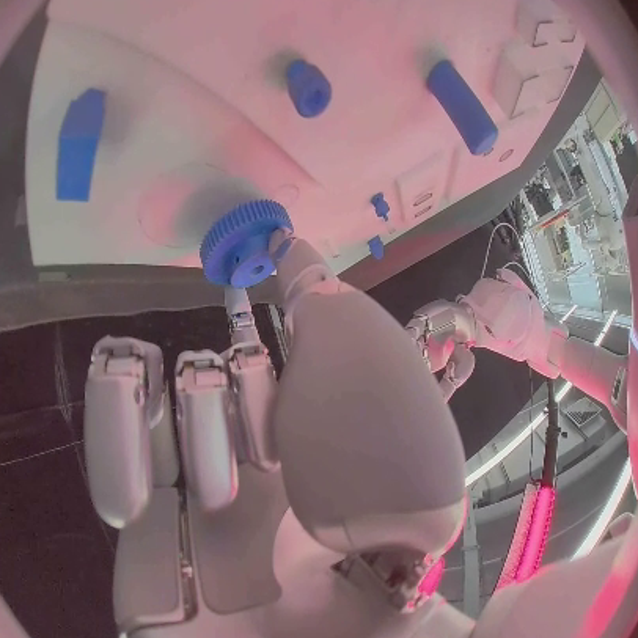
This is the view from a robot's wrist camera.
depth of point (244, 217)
approximately 10.3 cm
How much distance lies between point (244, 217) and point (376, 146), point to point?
approximately 9.0 cm
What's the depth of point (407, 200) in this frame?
approximately 20.9 cm
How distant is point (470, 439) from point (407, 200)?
approximately 146.0 cm
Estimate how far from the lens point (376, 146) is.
approximately 11.7 cm
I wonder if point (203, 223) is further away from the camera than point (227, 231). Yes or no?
yes
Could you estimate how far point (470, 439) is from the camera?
approximately 110.8 cm
